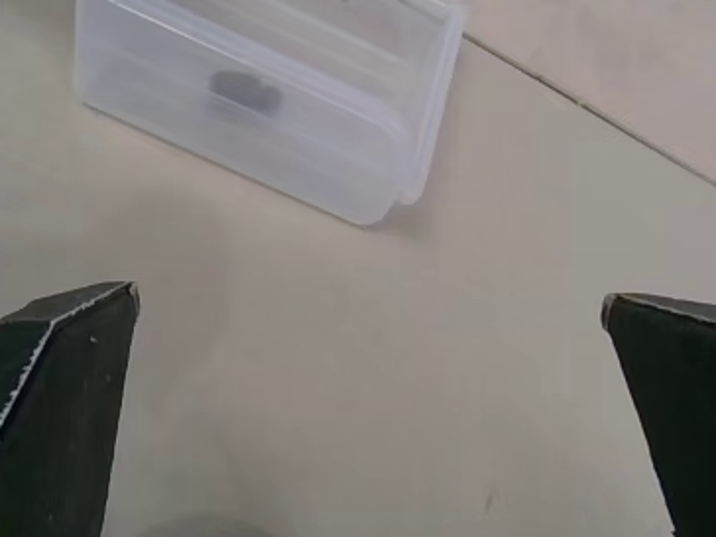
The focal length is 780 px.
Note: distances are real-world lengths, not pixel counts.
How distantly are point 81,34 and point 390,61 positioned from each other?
0.398 feet

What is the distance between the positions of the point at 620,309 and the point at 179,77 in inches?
5.69

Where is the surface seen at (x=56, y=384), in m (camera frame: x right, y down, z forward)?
(-0.028, 0.011, 0.072)

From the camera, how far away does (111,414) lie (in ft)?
0.30

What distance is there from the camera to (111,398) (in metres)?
0.09

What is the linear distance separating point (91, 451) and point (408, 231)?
168 millimetres

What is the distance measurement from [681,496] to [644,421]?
0.034 ft

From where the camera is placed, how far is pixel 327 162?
0.22 m

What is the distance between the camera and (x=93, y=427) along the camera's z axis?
0.08m

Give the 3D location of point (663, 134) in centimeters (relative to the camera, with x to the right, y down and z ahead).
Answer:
(12.0, -5.3, 31.1)

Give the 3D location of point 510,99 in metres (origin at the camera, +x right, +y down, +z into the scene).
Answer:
(0.061, -0.068, 0.312)

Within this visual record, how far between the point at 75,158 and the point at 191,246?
0.04 meters

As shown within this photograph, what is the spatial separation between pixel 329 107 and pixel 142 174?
0.181 feet

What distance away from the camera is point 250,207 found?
0.22m

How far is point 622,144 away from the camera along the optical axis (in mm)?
322

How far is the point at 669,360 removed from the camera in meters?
0.09

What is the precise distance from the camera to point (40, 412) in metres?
0.07

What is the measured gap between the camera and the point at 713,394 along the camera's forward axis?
0.08m
